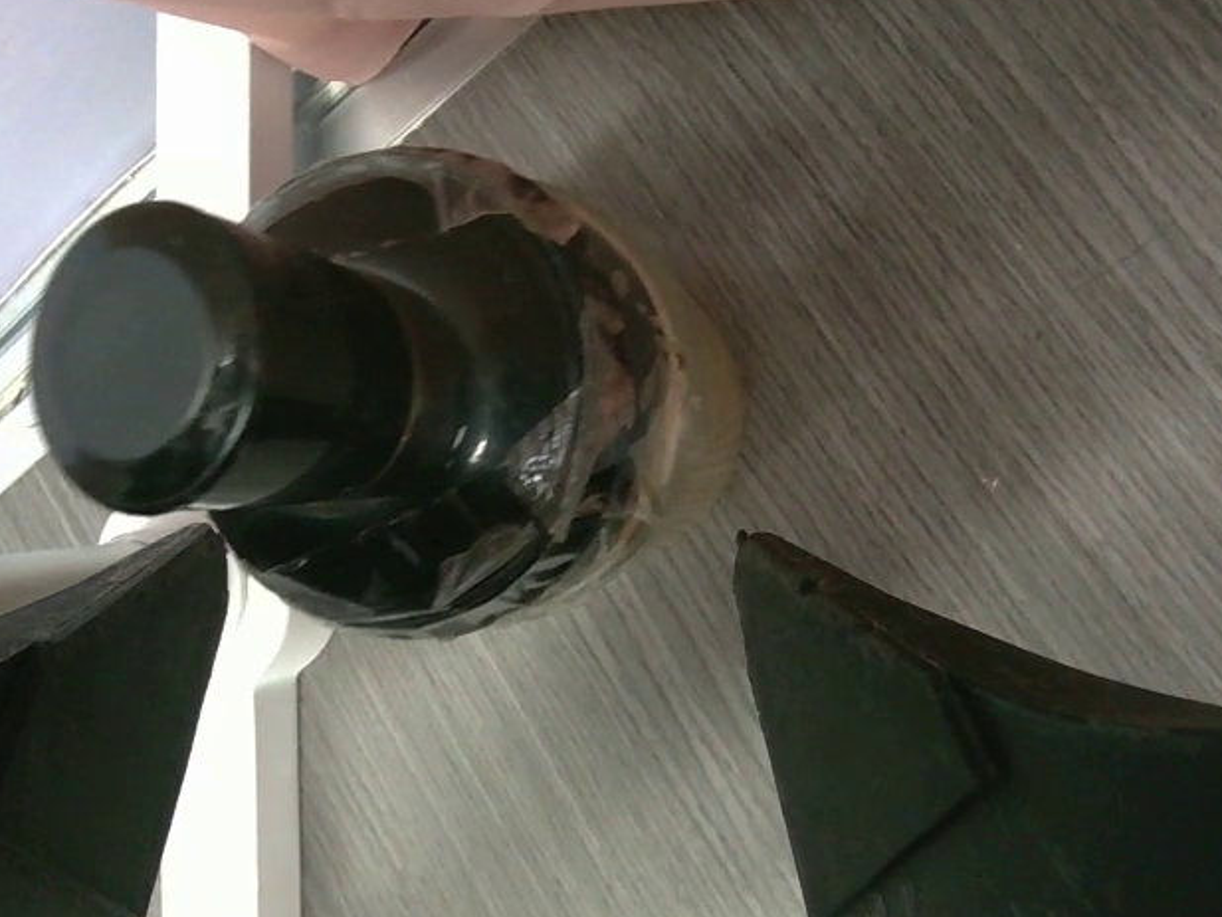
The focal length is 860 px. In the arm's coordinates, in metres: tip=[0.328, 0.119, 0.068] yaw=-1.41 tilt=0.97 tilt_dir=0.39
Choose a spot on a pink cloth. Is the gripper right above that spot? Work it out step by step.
Pink cloth: at (331, 20)
Spot straight below the gripper: (476, 555)
Error right in the image ≈ -0.045 m
Error up in the image ≈ 0.119 m
Image right, in the arm's axes = (cos(yaw), sin(yaw)) = (cos(-1.41), sin(-1.41)) = (0.160, -0.987)
Image up, in the arm's axes = (-sin(yaw), cos(yaw)) = (0.987, 0.160)
Move = error right × image right + error up × image up = -0.045 × (0.160, -0.987) + 0.119 × (0.987, 0.160) = (0.110, 0.063) m
Goal = tip + move = (0.328, 0.119) + (0.110, 0.063) = (0.438, 0.182) m
Distance to move = √(0.110² + 0.063²) = 0.127 m
Lined up (within 0.02 m)? 0.127 ≥ 0.02, so no
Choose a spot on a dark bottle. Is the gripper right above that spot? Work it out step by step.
Dark bottle: at (395, 369)
Spot straight below the gripper: (476, 555)
Error right in the image ≈ 0.018 m (measured parallel to the ground, though from here the point appears left of the landing spot)
Error up in the image ≈ 0.020 m
Image right, in the arm's axes = (cos(yaw), sin(yaw)) = (cos(-1.41), sin(-1.41)) = (0.160, -0.987)
Image up, in the arm's axes = (-sin(yaw), cos(yaw)) = (0.987, 0.160)
Move = error right × image right + error up × image up = 0.018 × (0.160, -0.987) + 0.020 × (0.987, 0.160) = (0.023, -0.015) m
Goal = tip + move = (0.328, 0.119) + (0.023, -0.015) = (0.351, 0.104) m
Distance to move = √(0.023² + (-0.015)²) = 0.027 m
Lined up (within 0.02 m)? 0.027 ≥ 0.02, so no
